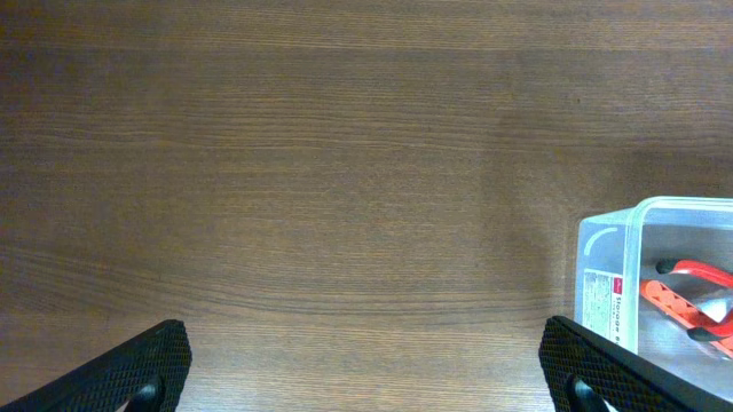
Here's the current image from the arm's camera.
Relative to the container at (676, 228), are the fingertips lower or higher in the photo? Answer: Lower
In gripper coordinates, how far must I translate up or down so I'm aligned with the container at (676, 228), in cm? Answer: Down: 10.2 centimeters
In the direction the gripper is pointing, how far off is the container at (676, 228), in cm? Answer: Roughly 24.0 centimeters
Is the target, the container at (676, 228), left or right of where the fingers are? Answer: Right
